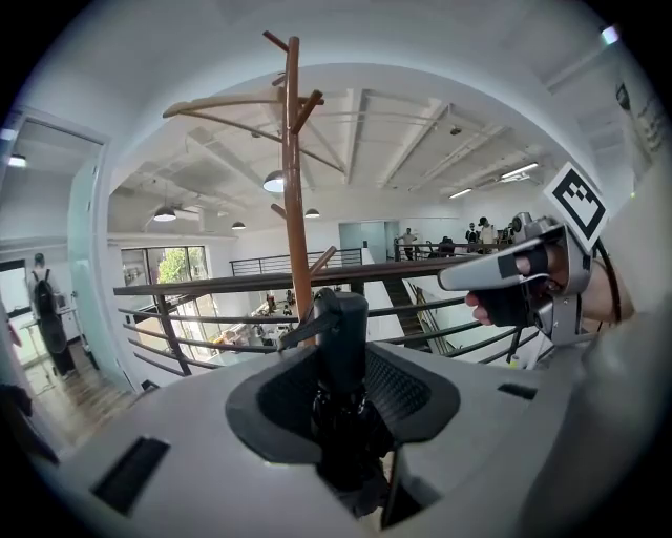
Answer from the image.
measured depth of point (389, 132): 3.0 m
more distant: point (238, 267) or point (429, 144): point (238, 267)
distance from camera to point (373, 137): 3.2 m
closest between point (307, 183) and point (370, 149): point (370, 149)
